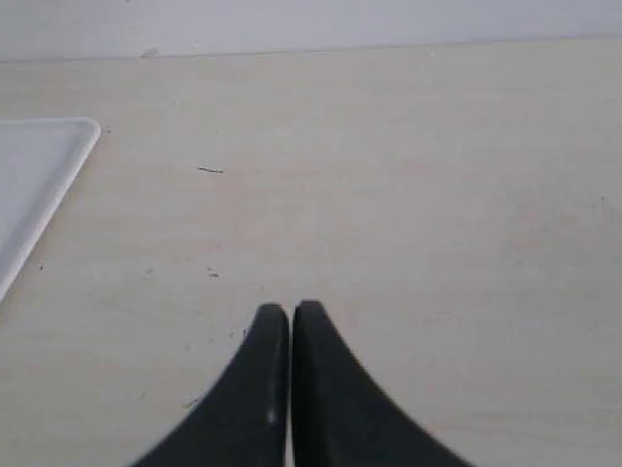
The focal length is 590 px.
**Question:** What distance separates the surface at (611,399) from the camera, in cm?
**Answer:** Approximately 30.7 centimetres.

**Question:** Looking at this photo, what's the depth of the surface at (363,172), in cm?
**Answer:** Approximately 46.6 centimetres.

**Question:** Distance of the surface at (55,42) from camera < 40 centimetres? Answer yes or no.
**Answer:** No.

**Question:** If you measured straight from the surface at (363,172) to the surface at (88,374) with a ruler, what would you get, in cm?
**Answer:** Approximately 24.7 centimetres.

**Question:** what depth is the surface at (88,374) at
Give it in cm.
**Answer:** Approximately 33.1 centimetres.

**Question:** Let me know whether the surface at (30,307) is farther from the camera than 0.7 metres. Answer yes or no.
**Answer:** No.

